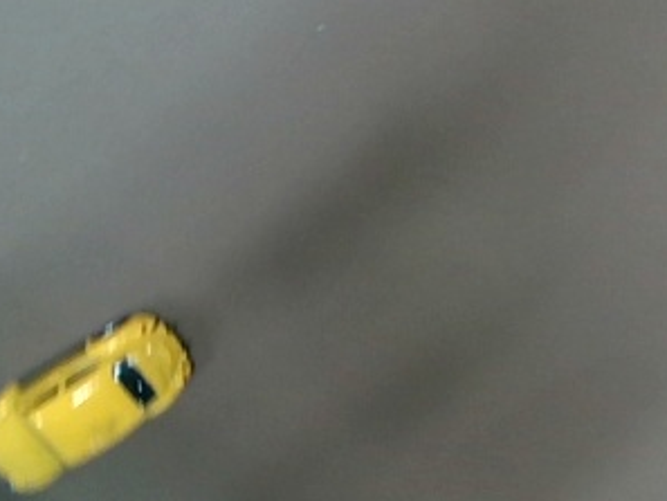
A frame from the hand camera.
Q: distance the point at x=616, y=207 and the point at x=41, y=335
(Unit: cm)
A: 29.4
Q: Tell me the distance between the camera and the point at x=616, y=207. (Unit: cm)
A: 44.6
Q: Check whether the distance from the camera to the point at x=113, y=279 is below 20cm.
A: No
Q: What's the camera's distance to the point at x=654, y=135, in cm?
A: 43.5
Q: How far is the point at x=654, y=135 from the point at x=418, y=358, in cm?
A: 17.0
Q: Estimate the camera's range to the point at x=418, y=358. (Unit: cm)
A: 46.0
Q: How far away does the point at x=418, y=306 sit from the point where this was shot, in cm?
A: 45.1
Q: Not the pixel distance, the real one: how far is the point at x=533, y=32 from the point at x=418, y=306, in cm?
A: 14.9
